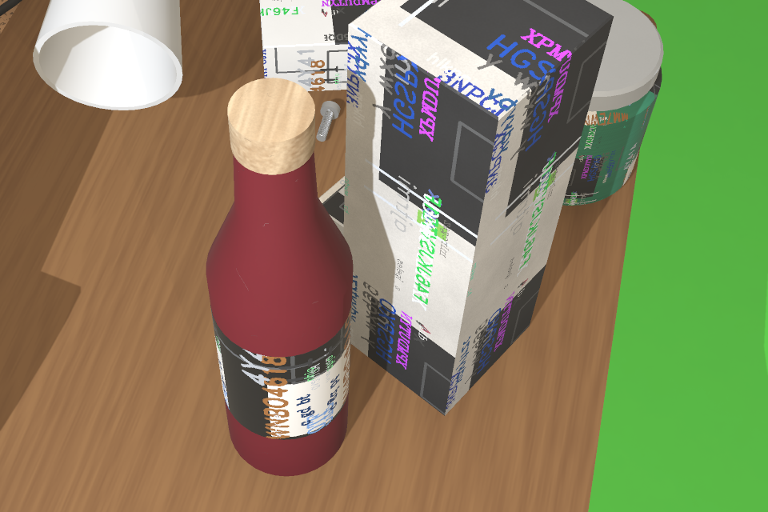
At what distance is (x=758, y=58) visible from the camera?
69.98 inches

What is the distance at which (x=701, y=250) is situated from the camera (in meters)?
1.558

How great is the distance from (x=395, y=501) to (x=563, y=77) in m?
0.234

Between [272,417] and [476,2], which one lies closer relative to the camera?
[476,2]

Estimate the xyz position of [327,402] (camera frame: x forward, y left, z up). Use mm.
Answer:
(521, 25, -66)

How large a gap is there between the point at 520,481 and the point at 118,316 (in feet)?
0.748

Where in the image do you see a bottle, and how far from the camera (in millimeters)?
(280, 289), 443 millimeters

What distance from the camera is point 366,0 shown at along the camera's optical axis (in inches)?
27.85

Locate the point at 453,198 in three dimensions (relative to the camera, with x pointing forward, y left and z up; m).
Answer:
(0.457, -0.027, 0.023)

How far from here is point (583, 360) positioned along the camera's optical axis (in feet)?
2.006

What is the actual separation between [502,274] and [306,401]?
10.5cm

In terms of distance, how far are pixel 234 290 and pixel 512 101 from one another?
0.427 feet

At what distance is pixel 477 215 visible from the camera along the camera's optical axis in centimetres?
45.3

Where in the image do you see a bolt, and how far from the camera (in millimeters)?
(328, 115), 694 millimeters

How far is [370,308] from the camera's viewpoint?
56.9cm

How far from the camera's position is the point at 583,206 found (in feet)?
2.205

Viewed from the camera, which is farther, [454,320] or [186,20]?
[186,20]

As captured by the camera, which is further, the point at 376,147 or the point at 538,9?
the point at 376,147

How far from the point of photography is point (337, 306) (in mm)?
463
